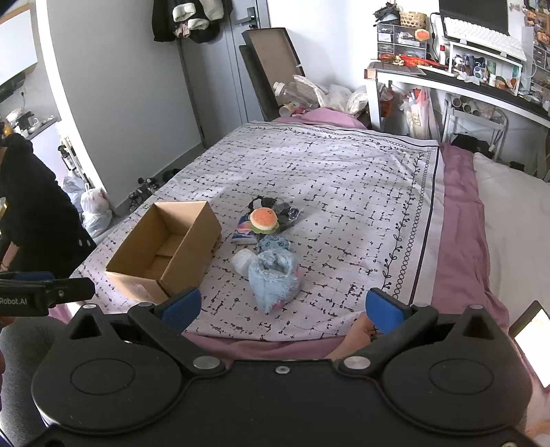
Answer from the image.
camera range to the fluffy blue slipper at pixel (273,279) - 0.353 meters
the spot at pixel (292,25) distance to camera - 1.050 meters
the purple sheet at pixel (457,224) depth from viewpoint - 0.442 meters
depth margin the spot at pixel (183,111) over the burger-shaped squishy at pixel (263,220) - 1.199 meters
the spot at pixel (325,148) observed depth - 0.755 meters
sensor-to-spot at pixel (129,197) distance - 1.380 meters
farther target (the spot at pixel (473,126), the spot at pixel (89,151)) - The spot at pixel (89,151)
